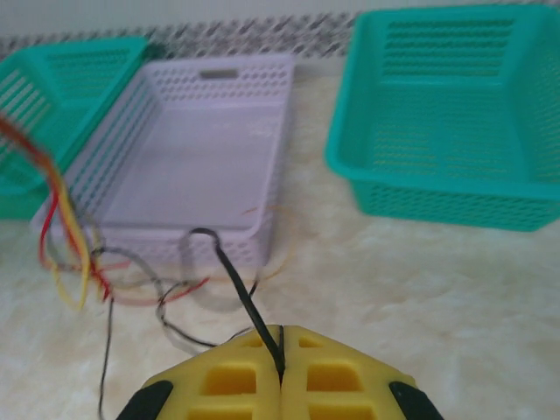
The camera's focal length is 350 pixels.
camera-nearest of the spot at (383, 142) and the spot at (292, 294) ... The spot at (292, 294).
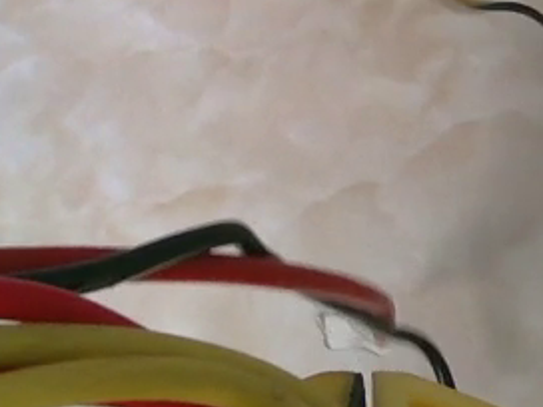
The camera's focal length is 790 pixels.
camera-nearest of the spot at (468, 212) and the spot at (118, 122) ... The spot at (468, 212).
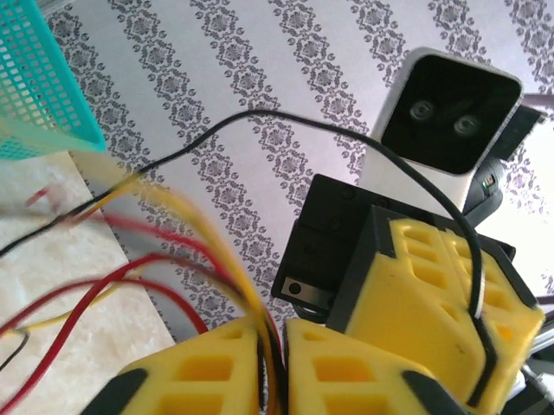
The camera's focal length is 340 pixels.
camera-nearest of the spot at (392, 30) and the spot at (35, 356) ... The spot at (35, 356).
